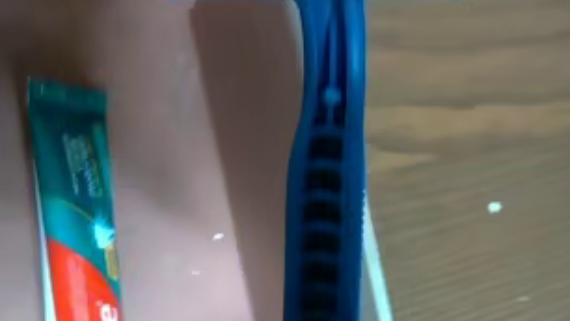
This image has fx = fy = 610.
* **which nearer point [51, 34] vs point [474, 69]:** point [51, 34]
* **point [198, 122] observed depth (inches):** 9
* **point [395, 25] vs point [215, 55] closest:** point [215, 55]
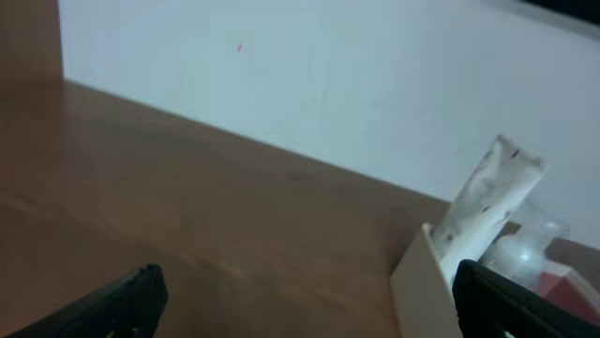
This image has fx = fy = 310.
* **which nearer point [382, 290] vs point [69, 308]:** point [69, 308]
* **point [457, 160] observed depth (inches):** 24
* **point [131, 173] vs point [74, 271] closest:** point [74, 271]
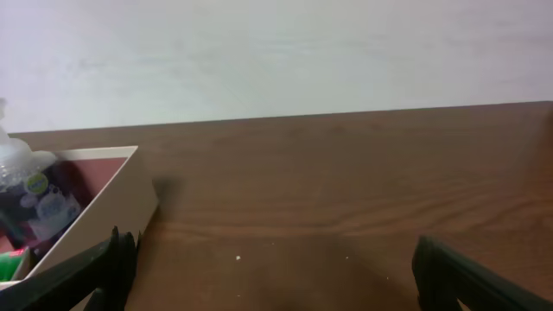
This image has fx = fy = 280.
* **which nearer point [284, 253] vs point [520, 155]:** point [284, 253]
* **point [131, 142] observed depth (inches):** 22
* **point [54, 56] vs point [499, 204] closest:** point [499, 204]
